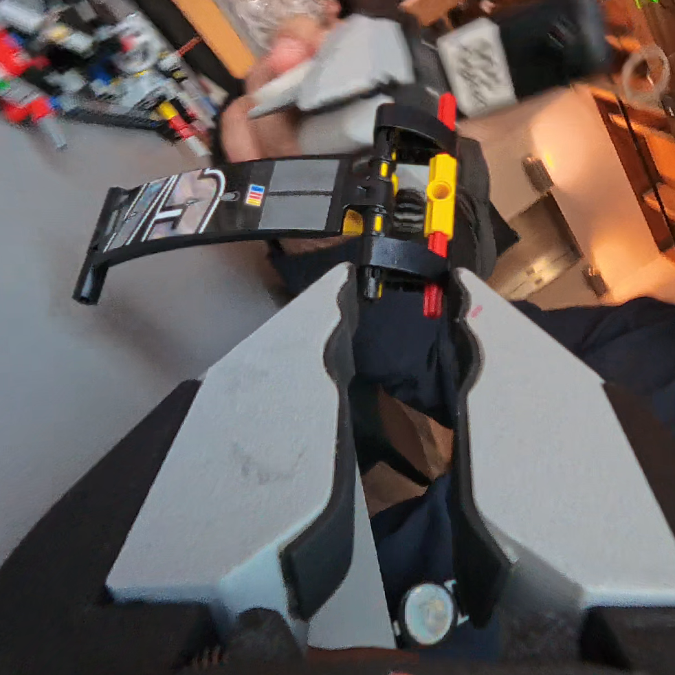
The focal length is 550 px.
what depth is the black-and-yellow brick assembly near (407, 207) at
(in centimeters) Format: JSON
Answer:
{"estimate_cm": 14.5}
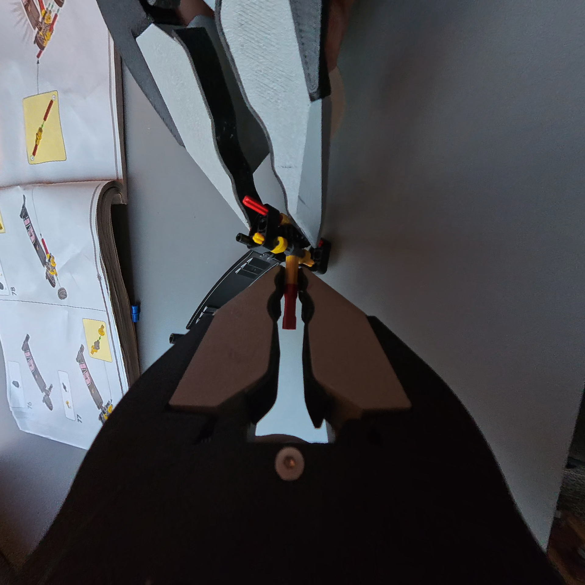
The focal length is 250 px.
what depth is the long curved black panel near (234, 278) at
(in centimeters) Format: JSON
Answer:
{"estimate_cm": 16.3}
